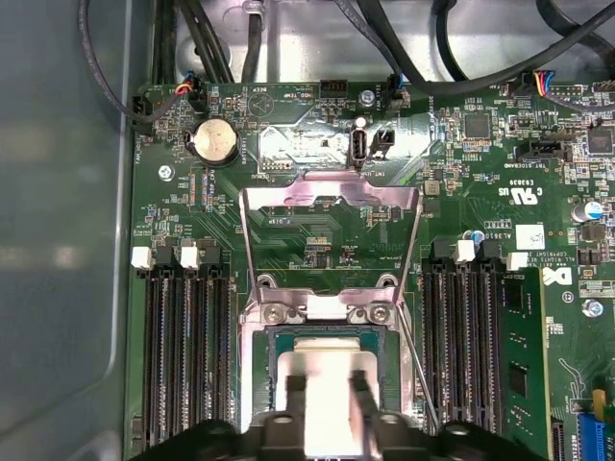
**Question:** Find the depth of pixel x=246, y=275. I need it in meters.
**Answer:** 0.174 meters

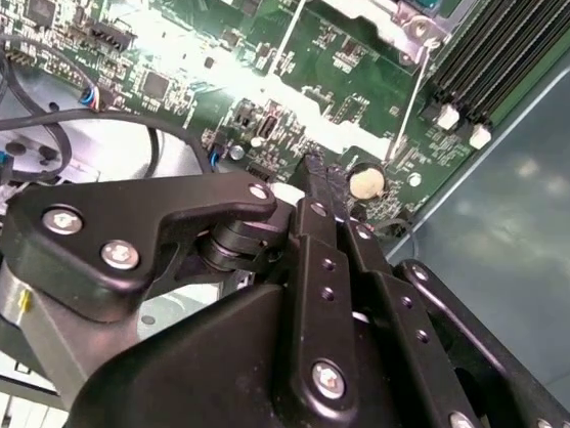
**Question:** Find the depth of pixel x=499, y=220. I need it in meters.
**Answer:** 0.211 meters

